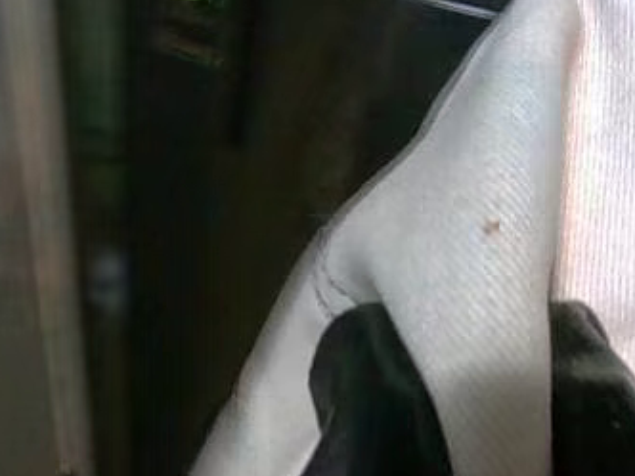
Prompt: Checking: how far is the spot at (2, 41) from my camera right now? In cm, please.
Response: 53.7 cm

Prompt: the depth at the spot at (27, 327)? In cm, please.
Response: 64.0 cm

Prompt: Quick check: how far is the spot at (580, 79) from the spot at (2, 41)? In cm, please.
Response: 50.6 cm

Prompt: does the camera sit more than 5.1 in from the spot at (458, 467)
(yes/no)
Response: no

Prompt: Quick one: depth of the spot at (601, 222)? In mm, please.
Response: 97 mm

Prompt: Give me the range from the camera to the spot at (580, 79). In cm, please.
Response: 10.2 cm

